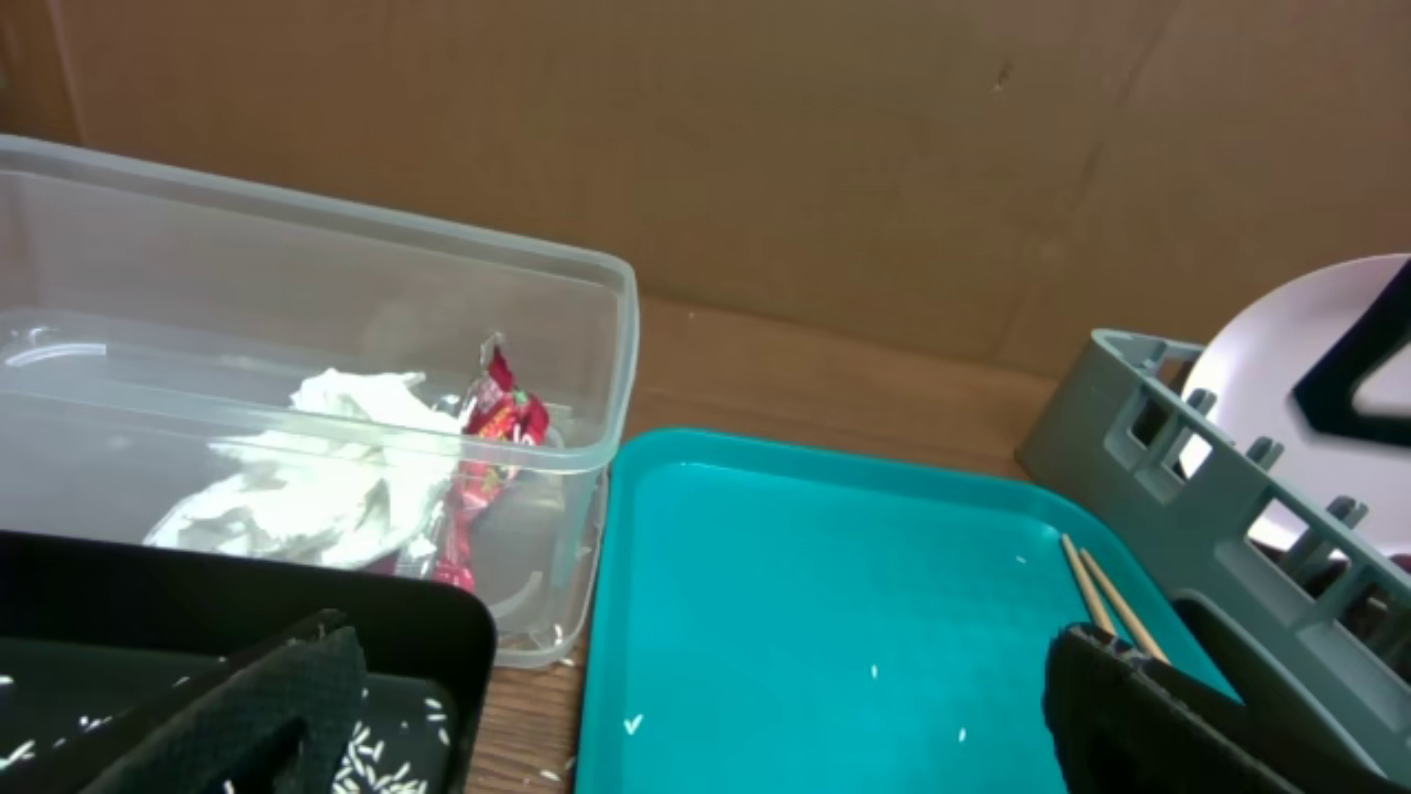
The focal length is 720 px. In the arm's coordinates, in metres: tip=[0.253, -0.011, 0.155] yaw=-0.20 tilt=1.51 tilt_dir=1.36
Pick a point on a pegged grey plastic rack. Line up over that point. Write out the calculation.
Pegged grey plastic rack: pixel (1310, 669)
Where the gripper would land: below the image
Error right in the image ≈ 0.306 m
Error up in the image ≈ 0.150 m
Image right, in the arm's axes = (cos(yaw), sin(yaw)) = (cos(-0.20), sin(-0.20)) = (0.980, -0.199)
Image up, in the arm's axes = (-sin(yaw), cos(yaw)) = (0.199, 0.980)
Move = error right × image right + error up × image up = 0.306 × (0.980, -0.199) + 0.150 × (0.199, 0.980) = (0.330, 0.086) m
Goal = tip + move = (0.253, -0.011) + (0.330, 0.086) = (0.583, 0.075) m
Length of the move = √(0.330² + 0.086²) = 0.341 m
Lined up before the move (within 0.02 m)? 0.341 ≥ 0.02, so no
